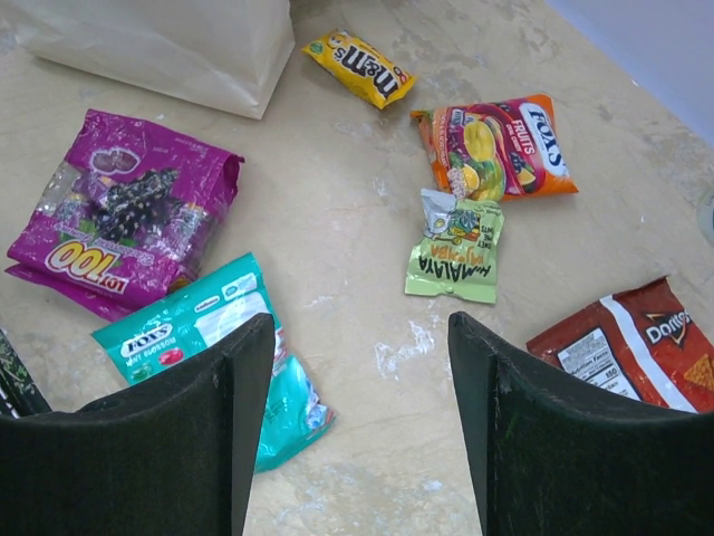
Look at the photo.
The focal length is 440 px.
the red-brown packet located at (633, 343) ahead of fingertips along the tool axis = 4.8 inches
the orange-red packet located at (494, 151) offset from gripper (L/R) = 5.2 inches right
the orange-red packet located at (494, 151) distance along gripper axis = 11.2 inches
